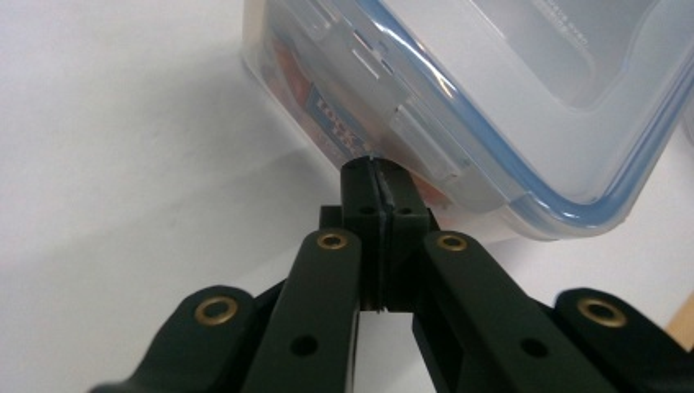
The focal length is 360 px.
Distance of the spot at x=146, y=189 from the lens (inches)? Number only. 5.2
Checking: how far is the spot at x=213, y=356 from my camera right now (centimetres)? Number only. 5.2
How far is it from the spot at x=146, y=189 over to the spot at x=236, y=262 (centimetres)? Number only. 4.3
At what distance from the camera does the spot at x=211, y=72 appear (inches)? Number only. 6.1
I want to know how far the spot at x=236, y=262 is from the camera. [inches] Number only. 5.3
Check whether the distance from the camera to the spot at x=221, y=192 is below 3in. No.
